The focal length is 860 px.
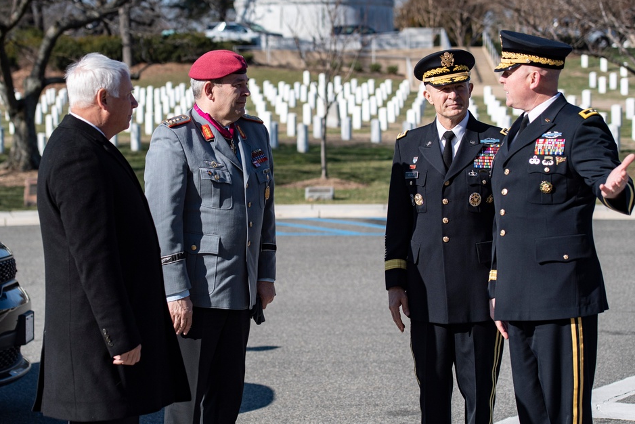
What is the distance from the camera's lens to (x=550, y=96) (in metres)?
3.77

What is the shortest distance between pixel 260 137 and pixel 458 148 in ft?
3.19

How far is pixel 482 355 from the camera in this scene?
4039 mm

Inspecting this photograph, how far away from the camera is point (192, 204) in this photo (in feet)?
12.8

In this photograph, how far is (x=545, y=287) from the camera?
368 cm

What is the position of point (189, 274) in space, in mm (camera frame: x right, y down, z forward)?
(-582, 284, 3897)

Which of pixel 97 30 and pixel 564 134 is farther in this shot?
pixel 97 30

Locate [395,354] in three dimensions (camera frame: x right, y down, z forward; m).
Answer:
(0.58, 1.06, 6.40)

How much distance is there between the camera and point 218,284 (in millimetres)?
3891

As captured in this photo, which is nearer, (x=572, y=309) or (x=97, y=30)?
(x=572, y=309)

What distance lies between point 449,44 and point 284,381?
50316 millimetres

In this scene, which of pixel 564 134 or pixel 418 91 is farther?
pixel 418 91

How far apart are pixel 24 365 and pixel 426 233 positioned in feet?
8.32

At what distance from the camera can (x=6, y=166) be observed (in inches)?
798

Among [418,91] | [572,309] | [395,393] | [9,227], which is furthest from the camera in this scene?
[418,91]

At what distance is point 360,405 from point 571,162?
7.59 ft

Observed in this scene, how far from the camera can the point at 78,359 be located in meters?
3.14

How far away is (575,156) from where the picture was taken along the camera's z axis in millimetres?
3572

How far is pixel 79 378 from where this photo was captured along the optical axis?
3148mm

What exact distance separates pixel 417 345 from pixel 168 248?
51.5 inches

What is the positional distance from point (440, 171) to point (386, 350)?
106 inches

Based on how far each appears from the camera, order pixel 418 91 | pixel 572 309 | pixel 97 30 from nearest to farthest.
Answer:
1. pixel 572 309
2. pixel 97 30
3. pixel 418 91

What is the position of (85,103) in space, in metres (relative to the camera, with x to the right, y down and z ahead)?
(-0.86, -0.40, 3.20)
